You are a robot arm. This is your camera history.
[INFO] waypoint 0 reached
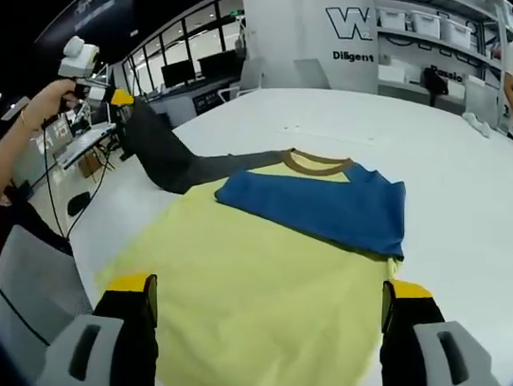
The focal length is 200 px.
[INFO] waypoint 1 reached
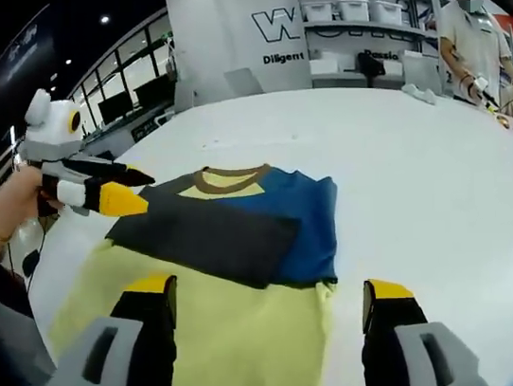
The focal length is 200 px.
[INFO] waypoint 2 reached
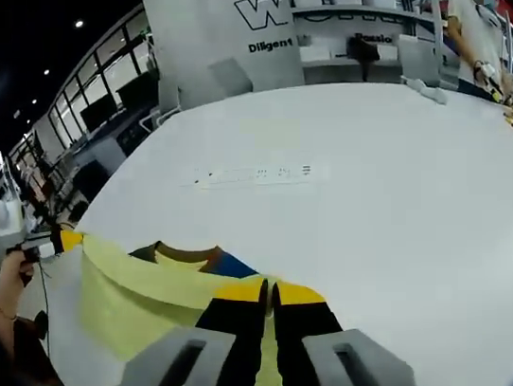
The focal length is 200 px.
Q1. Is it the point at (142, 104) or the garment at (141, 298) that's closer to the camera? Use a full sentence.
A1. Between the point at (142, 104) and the garment at (141, 298), the one closer to the camera is the garment at (141, 298).

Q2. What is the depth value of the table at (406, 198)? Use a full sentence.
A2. In this image, the depth of the table at (406, 198) is roughly 24.4 cm.

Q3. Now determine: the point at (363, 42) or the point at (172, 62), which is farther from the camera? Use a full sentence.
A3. As for the point at (363, 42) and the point at (172, 62), the farther away is the point at (172, 62).

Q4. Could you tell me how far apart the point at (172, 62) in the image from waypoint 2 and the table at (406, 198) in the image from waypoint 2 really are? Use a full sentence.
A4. From the point at (172, 62) in the image from waypoint 2 to the table at (406, 198) in the image from waypoint 2 it is 256.6 cm.

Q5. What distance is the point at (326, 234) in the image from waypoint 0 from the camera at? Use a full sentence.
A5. The distance between the lens and the point at (326, 234) in the image from waypoint 0 is 23.6 cm.

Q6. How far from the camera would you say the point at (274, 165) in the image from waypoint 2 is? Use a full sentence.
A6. The point at (274, 165) in the image from waypoint 2 has a depth from the camera of 38.8 cm.

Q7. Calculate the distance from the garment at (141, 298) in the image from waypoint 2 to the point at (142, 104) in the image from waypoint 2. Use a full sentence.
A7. As the crow flies, the garment at (141, 298) in the image from waypoint 2 to the point at (142, 104) in the image from waypoint 2 is 265.7 cm.

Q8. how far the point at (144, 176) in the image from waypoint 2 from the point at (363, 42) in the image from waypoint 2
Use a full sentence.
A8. Measured in 3D, the distance from the point at (144, 176) in the image from waypoint 2 to the point at (363, 42) in the image from waypoint 2 is 206.6 cm.

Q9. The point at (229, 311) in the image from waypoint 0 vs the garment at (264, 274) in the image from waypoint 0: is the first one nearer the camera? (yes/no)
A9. Yes.

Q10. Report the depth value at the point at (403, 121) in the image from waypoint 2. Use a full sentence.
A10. Measured from the camera, the point at (403, 121) in the image from waypoint 2 is 39.5 cm away.

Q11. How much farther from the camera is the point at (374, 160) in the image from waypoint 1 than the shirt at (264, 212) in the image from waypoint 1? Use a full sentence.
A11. Measured from the camera, the point at (374, 160) in the image from waypoint 1 sits behind the shirt at (264, 212) in the image from waypoint 1 by 4.3 cm.

